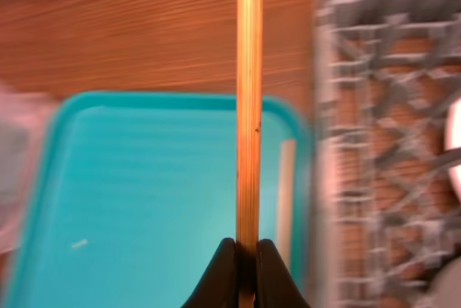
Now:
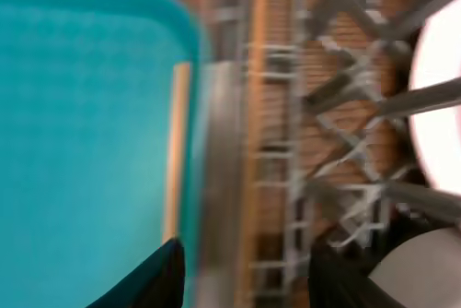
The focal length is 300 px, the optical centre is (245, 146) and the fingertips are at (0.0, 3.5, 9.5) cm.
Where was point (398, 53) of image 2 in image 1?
[436, 127]
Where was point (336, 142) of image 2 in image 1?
[399, 190]
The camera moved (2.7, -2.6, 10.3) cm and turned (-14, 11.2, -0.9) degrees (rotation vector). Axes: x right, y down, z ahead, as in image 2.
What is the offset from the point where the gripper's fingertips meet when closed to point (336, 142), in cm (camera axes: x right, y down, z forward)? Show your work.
In image 1: (399, 190)
Lens distortion: small, but the point shifts too little to triangulate reliably
Estimated depth ≈ 19.9 cm
Right of the camera = (x - centre x) · depth / focal length = (336 - 245) · 19.9 / 300 = 6.0 cm
Down from the camera = (y - centre y) · depth / focal length = (142 - 146) · 19.9 / 300 = -0.3 cm
Offset = (right, down, depth) - fingertips = (6.0, -0.3, 19.9) - (0.0, 3.5, 9.5) = (6.0, -3.8, 10.4) cm
Would the fingertips close on that exact spot? no
